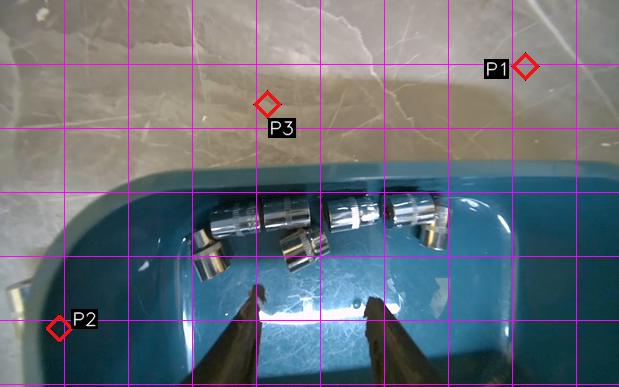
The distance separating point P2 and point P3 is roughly 12.0 centimetres.
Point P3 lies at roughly 13.0 centimetres from the camera.
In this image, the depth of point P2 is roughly 6.7 centimetres.
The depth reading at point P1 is 14.6 centimetres.
